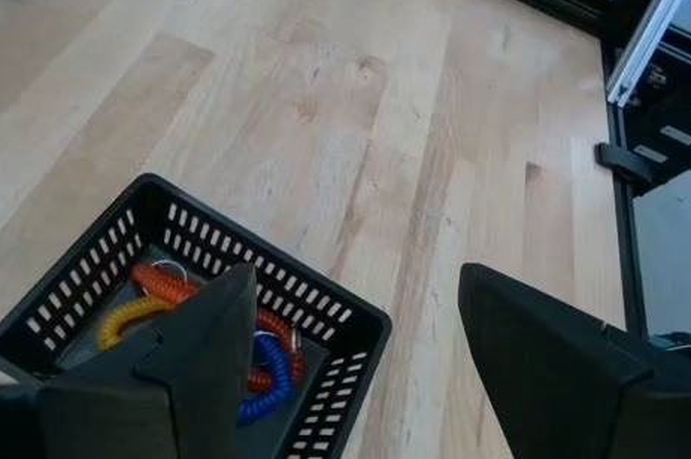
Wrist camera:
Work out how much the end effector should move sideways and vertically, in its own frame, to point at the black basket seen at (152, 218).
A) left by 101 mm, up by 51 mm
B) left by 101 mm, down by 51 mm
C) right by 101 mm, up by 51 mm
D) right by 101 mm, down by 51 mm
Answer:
B
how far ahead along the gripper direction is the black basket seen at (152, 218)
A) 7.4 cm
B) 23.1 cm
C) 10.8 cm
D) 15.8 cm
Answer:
D
